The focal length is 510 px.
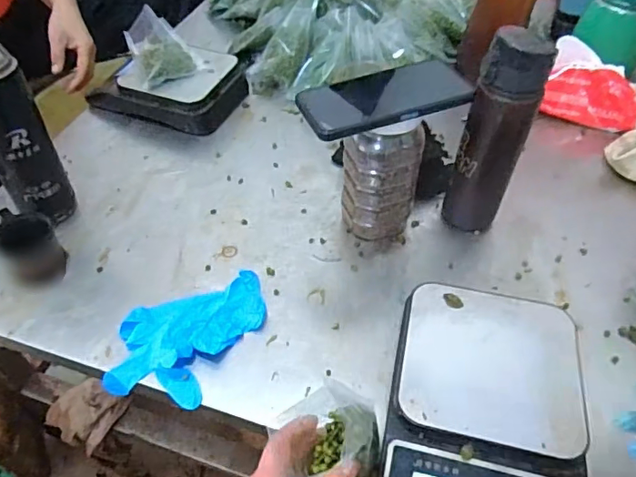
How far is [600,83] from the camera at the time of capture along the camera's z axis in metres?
0.729

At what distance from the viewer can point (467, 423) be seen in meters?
0.406

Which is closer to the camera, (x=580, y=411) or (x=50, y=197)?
(x=580, y=411)

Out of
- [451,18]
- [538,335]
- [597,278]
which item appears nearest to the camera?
[538,335]

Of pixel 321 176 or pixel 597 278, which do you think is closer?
pixel 597 278

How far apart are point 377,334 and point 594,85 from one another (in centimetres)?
50.2

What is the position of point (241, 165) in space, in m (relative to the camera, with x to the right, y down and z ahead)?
(-0.106, -0.101, 0.701)

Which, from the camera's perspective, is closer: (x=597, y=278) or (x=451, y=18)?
(x=597, y=278)

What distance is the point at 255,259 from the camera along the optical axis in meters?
0.585

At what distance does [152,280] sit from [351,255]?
0.745ft

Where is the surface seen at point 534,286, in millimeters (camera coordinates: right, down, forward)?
(234, 52, 563)

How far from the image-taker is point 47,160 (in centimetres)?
57.3

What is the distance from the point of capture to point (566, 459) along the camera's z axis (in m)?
0.388

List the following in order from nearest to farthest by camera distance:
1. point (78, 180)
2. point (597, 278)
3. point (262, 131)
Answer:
point (597, 278) < point (78, 180) < point (262, 131)

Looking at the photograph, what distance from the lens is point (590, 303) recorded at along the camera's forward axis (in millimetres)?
549

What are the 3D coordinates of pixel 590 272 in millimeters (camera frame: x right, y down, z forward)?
(301, 38, 580)

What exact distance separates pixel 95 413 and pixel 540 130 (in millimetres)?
744

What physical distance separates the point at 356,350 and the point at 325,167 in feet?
0.911

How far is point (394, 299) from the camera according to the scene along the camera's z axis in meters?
0.544

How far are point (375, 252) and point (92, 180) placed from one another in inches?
15.42

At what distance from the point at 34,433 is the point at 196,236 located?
49.0cm

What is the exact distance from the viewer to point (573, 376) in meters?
0.436

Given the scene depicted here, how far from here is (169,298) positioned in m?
0.550
